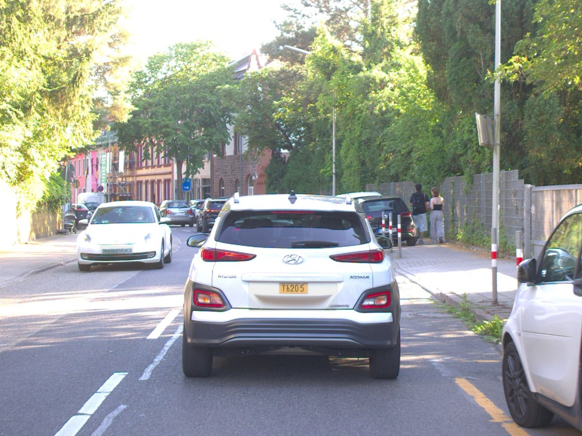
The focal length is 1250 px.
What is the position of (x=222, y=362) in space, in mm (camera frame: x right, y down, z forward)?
(-554, 1163, 10153)

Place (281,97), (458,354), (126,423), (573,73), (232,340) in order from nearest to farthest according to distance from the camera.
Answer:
(126,423), (232,340), (458,354), (573,73), (281,97)

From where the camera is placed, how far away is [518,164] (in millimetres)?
29937

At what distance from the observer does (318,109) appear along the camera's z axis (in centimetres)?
6847

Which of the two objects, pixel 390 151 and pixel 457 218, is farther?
pixel 390 151

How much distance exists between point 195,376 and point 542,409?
307cm

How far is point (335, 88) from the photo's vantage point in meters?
61.4

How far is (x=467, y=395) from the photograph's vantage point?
9982mm

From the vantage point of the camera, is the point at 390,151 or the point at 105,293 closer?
the point at 105,293

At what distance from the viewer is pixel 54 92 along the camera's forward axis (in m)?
37.0

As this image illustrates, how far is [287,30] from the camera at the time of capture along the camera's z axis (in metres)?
66.6

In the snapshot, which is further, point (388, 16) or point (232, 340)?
point (388, 16)

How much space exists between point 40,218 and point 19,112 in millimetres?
9212

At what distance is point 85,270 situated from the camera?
27775 millimetres

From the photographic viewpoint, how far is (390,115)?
4964cm

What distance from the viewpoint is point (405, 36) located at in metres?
53.9

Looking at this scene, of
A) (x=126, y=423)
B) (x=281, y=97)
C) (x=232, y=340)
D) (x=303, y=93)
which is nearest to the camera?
(x=126, y=423)

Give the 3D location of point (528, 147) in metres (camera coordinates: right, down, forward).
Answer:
(5.77, -1.69, 30.42)

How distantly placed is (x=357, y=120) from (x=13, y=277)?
105 feet

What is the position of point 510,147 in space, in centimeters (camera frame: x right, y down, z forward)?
(520, -166, 2971)

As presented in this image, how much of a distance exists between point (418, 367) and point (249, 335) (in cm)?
264

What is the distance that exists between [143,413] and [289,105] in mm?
61258

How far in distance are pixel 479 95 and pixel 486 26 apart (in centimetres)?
327
